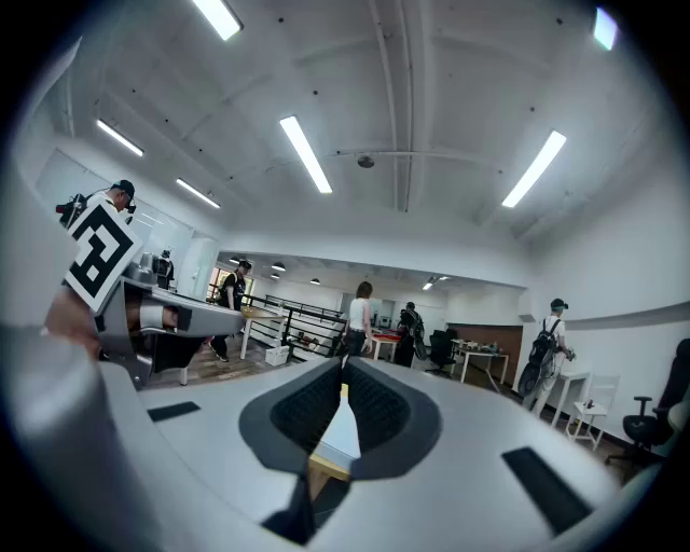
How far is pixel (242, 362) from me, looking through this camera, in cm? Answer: 221.1 cm
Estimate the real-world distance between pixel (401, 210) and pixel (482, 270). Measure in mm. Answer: 2073 mm
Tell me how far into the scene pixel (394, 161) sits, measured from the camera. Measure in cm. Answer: 217.0 cm
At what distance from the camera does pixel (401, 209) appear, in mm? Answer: 3310 mm
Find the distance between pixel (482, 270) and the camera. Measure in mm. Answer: 2623 mm
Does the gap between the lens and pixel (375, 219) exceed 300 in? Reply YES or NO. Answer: NO
